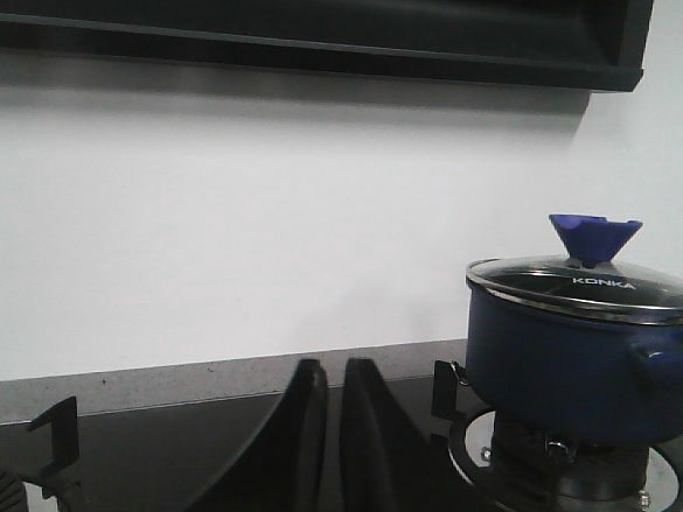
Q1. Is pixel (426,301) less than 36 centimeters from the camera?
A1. no

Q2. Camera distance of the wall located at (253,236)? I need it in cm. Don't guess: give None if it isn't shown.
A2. 61 centimeters

